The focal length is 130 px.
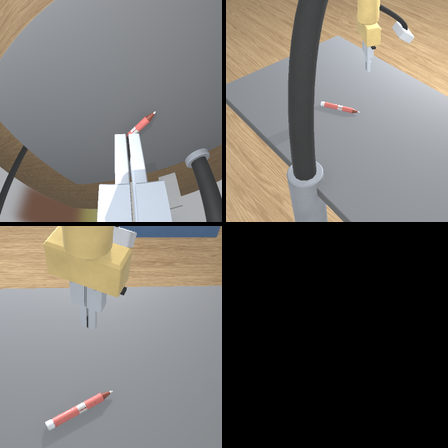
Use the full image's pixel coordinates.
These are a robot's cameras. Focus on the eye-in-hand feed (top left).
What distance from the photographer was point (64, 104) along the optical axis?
0.240 m

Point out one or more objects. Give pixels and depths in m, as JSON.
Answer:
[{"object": "marker", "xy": [141, 123], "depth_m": 0.242}]

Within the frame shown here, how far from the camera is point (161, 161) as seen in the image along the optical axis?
346 millimetres

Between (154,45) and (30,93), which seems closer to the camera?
(154,45)

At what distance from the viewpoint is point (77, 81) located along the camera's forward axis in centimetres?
21.0

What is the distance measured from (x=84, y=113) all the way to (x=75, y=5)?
197 millimetres

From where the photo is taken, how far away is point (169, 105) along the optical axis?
228mm

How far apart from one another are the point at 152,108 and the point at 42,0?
1.074 metres

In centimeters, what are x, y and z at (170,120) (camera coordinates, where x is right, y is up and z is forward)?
(12.9, -2.1, 25.0)

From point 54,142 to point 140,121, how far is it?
0.767ft

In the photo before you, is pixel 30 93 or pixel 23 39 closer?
pixel 23 39

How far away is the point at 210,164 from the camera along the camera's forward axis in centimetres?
179.4

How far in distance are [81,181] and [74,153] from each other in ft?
0.724

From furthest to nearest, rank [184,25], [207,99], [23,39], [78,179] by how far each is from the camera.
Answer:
[78,179], [207,99], [23,39], [184,25]

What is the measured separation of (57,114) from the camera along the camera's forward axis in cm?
25.5

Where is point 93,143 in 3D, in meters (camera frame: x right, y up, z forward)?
(-0.042, -0.079, 0.303)

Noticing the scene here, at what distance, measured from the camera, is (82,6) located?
0.448 feet

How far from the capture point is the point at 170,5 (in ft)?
0.410
